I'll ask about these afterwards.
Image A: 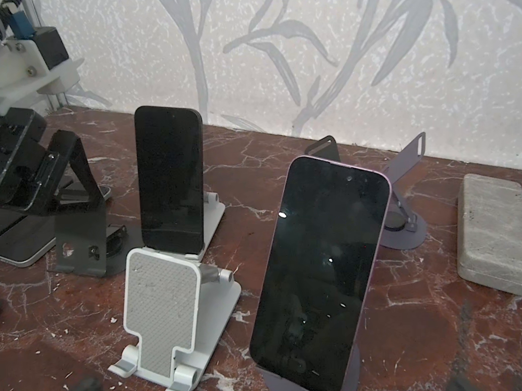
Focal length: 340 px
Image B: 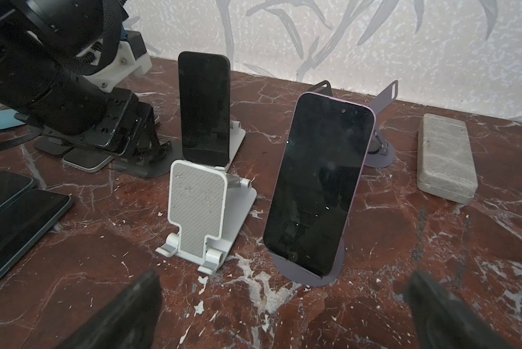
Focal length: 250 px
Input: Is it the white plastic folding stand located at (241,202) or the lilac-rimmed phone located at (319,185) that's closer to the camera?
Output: The lilac-rimmed phone.
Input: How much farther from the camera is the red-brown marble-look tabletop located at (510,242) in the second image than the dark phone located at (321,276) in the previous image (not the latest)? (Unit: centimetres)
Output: 7cm.
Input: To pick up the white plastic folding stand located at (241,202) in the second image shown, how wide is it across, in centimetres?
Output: 8cm.
